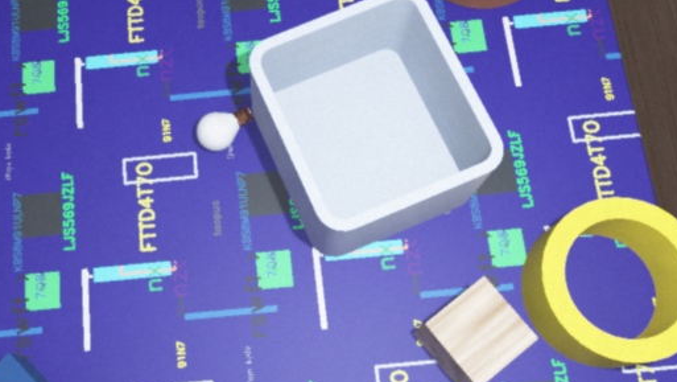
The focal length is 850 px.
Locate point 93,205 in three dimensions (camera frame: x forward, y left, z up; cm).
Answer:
(58.5, 17.3, -1.0)

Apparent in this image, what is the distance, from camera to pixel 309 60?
1.928ft

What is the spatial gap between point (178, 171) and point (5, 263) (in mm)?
137

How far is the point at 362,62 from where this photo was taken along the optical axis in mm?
627

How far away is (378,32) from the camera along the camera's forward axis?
0.60 m

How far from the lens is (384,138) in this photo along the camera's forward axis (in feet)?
2.01

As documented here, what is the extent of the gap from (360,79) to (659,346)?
261mm

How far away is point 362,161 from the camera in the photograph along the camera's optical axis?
606 millimetres

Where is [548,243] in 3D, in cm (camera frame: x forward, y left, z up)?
(55.3, -13.1, -3.3)

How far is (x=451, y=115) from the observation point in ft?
1.90

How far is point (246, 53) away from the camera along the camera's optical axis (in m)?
0.63

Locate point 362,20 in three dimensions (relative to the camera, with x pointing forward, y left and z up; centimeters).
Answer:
(56.5, -1.5, 11.3)

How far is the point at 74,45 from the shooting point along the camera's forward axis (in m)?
0.62

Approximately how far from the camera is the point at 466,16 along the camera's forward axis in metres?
0.65
